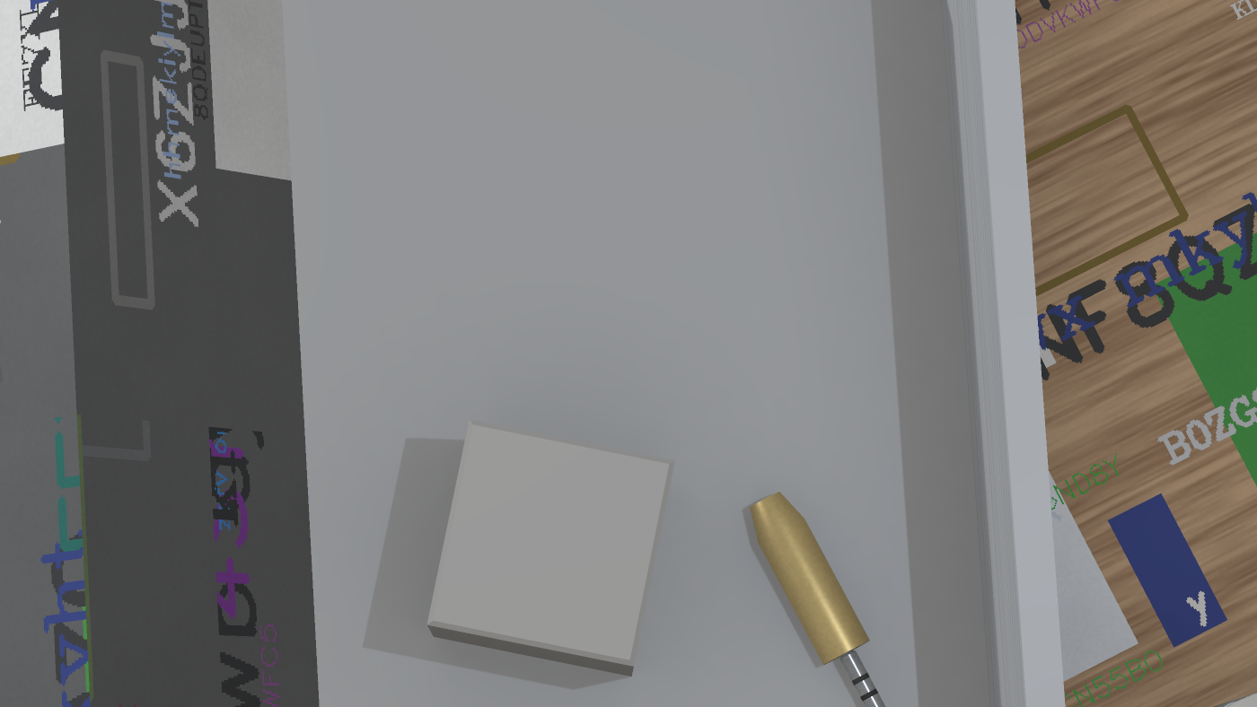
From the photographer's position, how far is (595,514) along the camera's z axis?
85.9 centimetres

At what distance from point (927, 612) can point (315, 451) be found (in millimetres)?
125

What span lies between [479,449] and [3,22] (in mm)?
148

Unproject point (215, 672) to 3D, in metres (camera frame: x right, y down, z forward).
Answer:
(-0.069, 0.053, 0.760)

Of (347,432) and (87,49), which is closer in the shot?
(87,49)

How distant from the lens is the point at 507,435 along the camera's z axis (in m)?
0.861

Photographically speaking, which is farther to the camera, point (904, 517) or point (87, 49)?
point (904, 517)

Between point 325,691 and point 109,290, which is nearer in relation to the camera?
point 109,290

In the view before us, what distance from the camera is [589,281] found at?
2.968ft

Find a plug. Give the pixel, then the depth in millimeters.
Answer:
[813, 589], 887 millimeters

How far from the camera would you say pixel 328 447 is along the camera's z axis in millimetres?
900

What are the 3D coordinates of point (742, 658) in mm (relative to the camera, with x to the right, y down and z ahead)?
(22, 60, 896)

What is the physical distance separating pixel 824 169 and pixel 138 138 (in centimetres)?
19.0

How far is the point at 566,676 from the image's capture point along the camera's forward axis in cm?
89.5

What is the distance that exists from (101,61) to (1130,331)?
0.803ft

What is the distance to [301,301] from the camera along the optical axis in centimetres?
90.4

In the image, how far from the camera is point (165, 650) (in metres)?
0.750

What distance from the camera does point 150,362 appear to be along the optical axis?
0.756m
